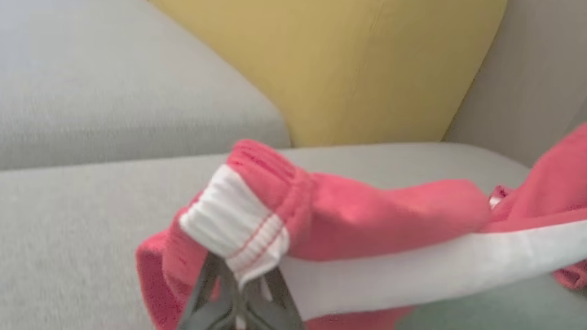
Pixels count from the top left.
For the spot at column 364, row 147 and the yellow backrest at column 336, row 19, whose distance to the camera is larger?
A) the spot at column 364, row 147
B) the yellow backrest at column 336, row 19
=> B
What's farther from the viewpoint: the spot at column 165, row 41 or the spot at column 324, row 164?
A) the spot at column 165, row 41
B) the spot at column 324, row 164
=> A
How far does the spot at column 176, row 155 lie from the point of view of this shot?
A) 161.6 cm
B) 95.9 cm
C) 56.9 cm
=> C
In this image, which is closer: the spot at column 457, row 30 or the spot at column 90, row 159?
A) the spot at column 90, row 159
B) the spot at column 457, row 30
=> A
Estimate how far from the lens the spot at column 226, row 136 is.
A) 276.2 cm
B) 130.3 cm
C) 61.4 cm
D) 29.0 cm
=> C
